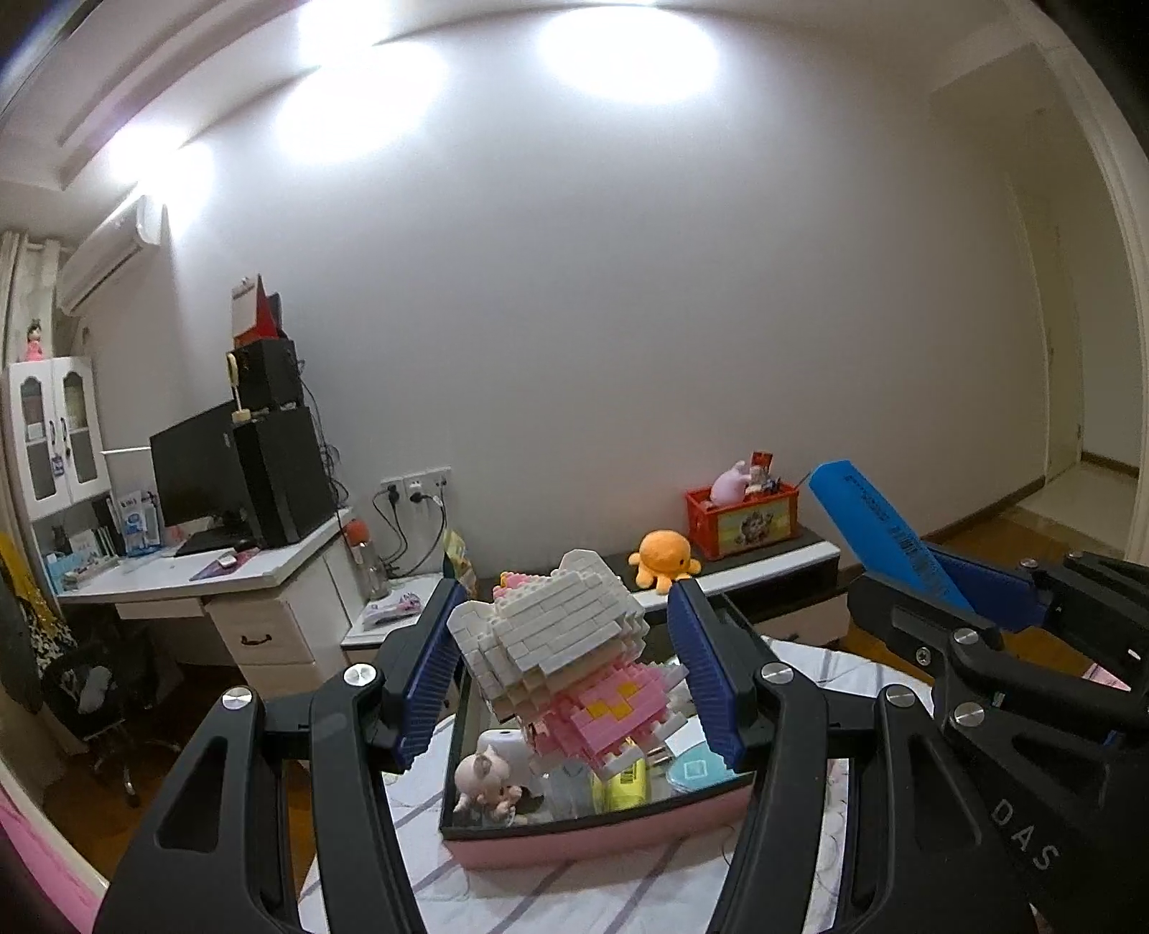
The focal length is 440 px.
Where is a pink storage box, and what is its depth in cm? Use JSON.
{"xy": [597, 833], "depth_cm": 21.1}
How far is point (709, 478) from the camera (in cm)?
141.6
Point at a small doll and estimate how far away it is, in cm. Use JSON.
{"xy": [485, 778], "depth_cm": 23.9}
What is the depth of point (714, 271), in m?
1.280
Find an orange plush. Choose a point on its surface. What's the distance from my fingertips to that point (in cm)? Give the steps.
Where the fingertips would meet: pixel (563, 589), depth ≈ 13.1 cm
Orange plush: pixel (666, 562), depth ≈ 114.4 cm
Forward = object depth - fingertip depth = 114.4 - 13.1 = 101.3 cm
Right of the fingertips ≈ 27.2 cm
Down from the fingertips ≈ 20.1 cm
Total distance = sqrt(forward^2 + right^2 + down^2) = sqrt(101.3^2 + 27.2^2 + 20.1^2) = 106.8 cm
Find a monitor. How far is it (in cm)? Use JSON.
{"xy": [207, 473], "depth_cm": 113.5}
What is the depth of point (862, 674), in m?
0.314
